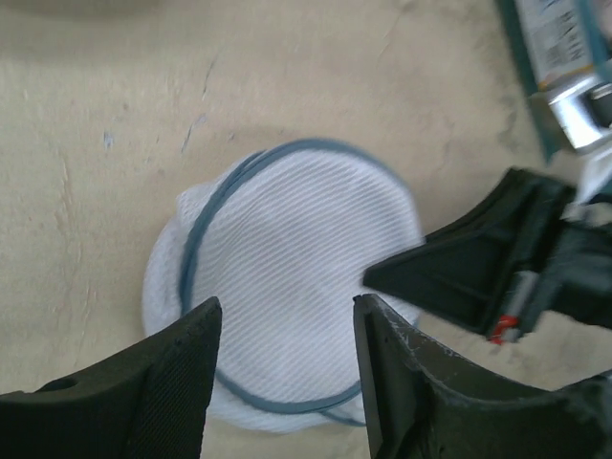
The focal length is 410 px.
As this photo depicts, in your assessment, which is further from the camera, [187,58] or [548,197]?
[187,58]

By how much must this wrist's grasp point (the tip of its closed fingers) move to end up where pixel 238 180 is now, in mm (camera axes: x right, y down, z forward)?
(-30, -52, 64)

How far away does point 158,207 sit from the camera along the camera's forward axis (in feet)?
0.779

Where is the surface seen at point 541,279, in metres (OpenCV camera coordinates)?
(0.130, 0.028, 0.221)

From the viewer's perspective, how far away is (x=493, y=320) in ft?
0.776

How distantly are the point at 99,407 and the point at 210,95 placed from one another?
0.734 feet

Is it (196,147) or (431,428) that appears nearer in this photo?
(431,428)

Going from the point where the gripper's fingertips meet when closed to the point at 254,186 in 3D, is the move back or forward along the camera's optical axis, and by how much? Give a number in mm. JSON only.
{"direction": "forward", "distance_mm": 70}

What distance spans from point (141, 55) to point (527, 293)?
25.9 cm

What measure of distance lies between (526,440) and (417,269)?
0.715 feet

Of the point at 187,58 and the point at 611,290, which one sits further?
the point at 187,58

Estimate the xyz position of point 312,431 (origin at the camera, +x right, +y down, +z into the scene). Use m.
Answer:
(0.004, 0.135, 0.272)

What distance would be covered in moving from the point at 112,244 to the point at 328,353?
14.3 cm

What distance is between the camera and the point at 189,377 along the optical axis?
0.349 ft

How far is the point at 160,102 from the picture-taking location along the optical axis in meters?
0.242

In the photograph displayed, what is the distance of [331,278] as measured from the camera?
259 mm

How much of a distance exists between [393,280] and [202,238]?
0.125 meters

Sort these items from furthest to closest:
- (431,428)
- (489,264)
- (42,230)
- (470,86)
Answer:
(470,86) > (489,264) > (42,230) > (431,428)

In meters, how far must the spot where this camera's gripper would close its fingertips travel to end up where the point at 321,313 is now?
0.114

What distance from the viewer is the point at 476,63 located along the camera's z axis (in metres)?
0.371

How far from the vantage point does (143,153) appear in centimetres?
23.6

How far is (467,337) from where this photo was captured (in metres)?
0.342

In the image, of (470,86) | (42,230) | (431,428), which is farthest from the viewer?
(470,86)

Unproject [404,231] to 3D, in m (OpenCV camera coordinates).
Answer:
(0.063, 0.002, 0.261)

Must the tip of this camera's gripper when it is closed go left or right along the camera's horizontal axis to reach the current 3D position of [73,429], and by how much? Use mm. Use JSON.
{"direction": "left", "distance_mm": 28}

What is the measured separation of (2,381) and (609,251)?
1.062 ft

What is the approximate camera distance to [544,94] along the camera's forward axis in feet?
0.739
